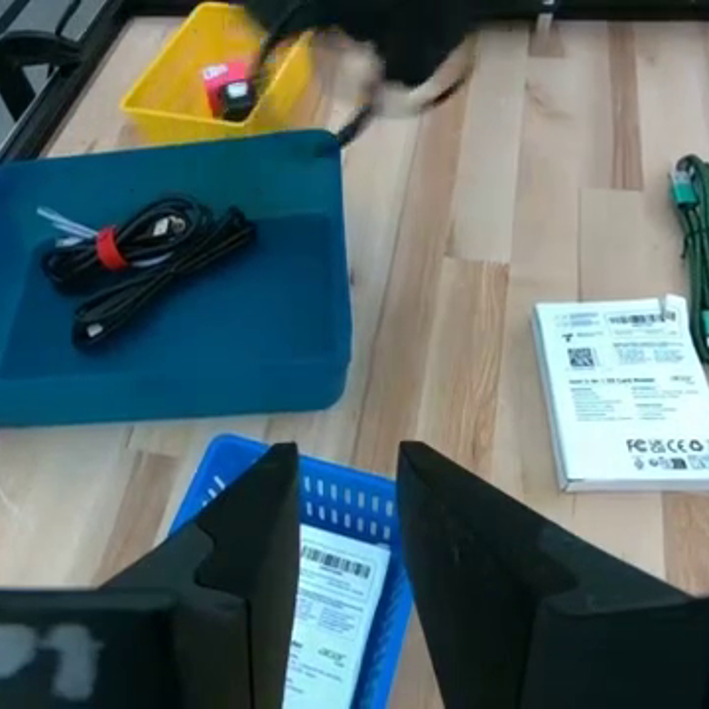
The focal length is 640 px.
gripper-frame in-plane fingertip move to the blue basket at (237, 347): Left 2 inches and down 3 inches.
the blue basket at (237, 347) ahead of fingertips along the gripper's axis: 12 inches.
